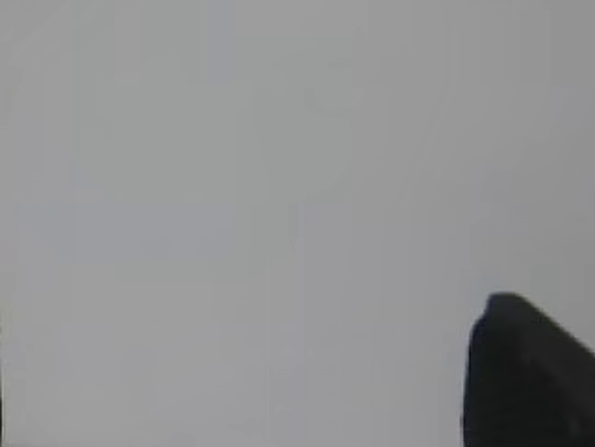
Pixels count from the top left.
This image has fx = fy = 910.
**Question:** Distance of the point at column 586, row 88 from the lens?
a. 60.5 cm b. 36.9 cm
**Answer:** a

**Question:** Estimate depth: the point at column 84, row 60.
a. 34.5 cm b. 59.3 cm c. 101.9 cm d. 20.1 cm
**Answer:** b

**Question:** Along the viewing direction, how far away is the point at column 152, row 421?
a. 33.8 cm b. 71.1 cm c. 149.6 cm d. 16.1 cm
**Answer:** b

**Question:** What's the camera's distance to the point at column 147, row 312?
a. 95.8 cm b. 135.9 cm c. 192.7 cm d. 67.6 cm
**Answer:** d

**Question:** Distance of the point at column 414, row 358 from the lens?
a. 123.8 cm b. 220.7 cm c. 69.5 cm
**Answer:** c

